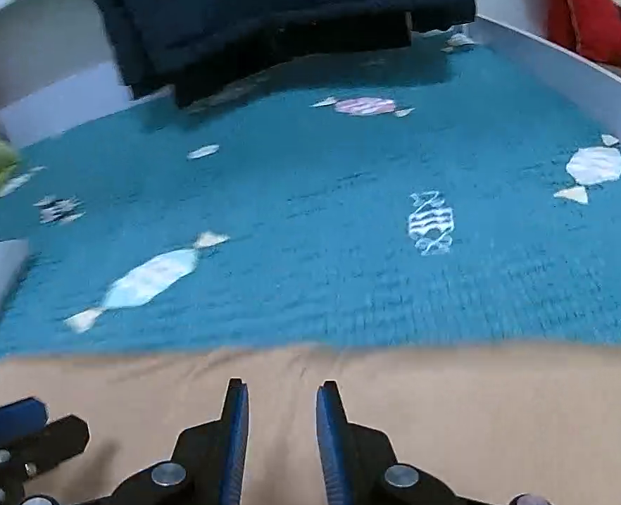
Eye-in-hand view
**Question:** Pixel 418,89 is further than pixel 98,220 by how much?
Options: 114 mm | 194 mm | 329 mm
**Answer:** 114 mm

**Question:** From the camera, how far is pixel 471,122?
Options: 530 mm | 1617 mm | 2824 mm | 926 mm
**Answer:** 530 mm

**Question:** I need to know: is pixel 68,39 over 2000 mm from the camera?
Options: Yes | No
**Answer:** No

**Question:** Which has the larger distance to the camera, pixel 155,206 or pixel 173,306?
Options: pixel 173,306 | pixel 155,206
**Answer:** pixel 155,206

